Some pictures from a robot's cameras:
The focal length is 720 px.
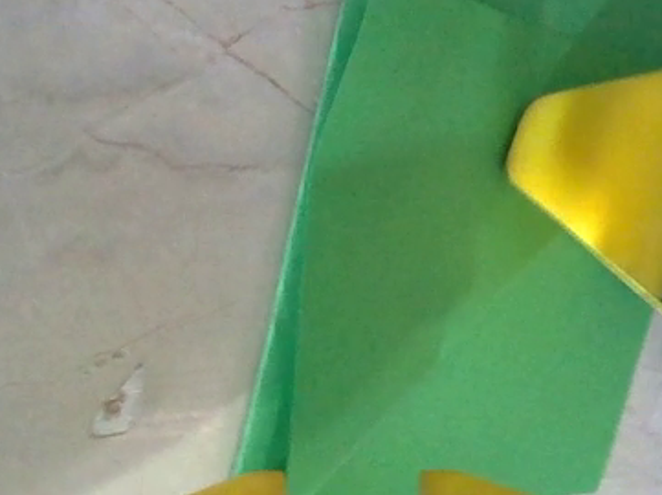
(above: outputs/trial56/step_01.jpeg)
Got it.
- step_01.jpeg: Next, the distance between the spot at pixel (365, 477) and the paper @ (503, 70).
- 3.0 inches
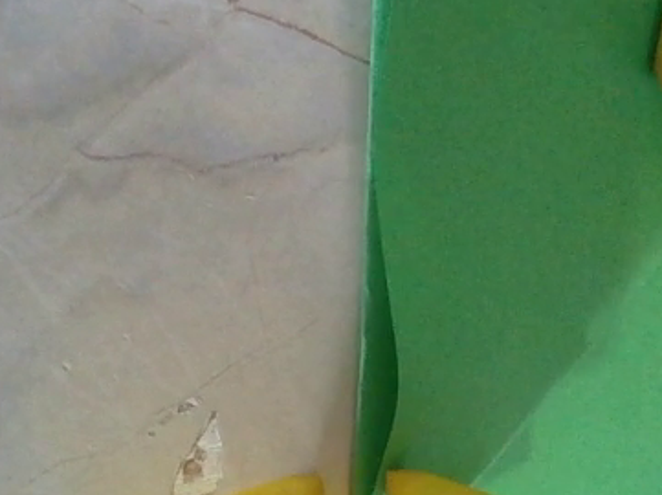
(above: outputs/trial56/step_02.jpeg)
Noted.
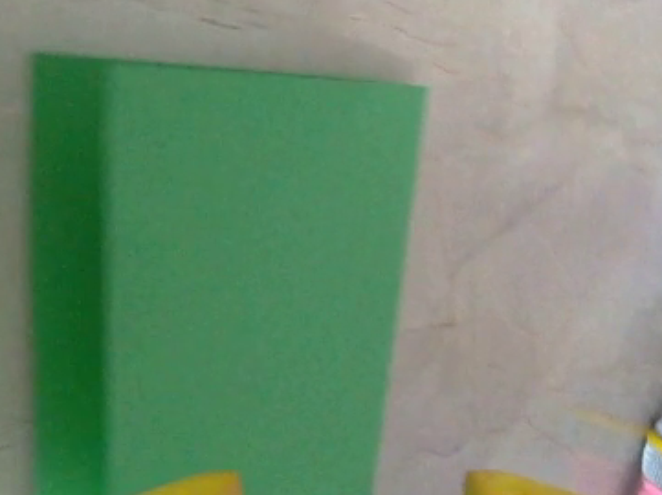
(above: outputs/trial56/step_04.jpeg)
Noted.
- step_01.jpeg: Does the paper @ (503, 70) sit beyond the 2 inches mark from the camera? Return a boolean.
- true
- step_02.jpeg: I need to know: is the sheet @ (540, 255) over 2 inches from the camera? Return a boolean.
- true
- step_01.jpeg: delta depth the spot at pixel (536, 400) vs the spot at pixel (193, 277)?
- 1.7 inches
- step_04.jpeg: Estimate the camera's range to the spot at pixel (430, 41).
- 7.3 inches
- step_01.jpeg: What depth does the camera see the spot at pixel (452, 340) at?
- 5.2 inches
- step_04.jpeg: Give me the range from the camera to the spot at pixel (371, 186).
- 6.4 inches
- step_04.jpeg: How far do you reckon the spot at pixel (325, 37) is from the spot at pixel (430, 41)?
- 1.5 inches
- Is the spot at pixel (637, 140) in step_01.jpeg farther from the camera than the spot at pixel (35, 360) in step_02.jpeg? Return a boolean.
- true
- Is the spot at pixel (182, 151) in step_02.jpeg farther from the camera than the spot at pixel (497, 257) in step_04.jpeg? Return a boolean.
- false
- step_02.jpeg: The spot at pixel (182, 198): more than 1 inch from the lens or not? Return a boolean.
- true
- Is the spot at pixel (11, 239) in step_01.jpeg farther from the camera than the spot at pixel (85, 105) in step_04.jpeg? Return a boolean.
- false
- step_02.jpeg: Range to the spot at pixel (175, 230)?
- 3.1 inches
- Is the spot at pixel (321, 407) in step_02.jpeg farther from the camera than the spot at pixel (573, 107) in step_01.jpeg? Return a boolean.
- false
